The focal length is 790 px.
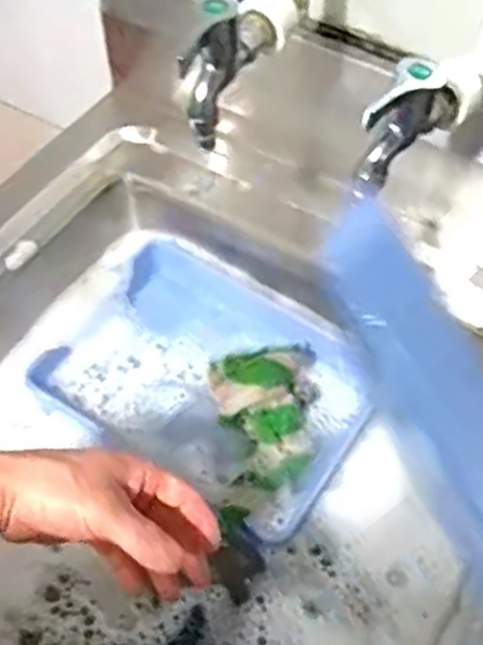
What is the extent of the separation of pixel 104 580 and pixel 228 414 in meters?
0.179

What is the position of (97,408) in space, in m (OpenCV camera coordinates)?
(-0.134, 0.082, 0.742)

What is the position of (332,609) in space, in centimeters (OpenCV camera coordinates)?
(7.6, 23.8, 63.6)

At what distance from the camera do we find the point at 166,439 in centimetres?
72.4

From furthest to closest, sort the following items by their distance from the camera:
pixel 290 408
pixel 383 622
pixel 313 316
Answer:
pixel 313 316
pixel 290 408
pixel 383 622

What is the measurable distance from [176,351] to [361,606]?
0.304 metres

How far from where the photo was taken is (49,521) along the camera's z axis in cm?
49.9

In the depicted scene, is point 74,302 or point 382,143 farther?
point 74,302

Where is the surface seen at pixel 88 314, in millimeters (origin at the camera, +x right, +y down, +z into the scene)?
(-151, -7, 799)

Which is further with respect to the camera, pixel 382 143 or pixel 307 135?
pixel 307 135

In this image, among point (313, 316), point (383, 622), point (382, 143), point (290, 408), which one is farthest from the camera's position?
point (313, 316)

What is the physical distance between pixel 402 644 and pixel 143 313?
0.403m

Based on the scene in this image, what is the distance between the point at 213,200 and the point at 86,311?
0.171 meters

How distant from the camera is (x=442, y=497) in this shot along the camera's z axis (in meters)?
0.663

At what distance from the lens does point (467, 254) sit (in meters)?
0.765

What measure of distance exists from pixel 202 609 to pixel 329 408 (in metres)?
0.216

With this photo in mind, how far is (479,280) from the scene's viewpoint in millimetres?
776

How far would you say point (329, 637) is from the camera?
0.618 m

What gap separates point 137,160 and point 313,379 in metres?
0.300

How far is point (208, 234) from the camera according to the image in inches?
32.76

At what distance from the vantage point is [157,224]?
844 mm

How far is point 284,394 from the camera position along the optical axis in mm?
704

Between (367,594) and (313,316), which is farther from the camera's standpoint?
(313,316)
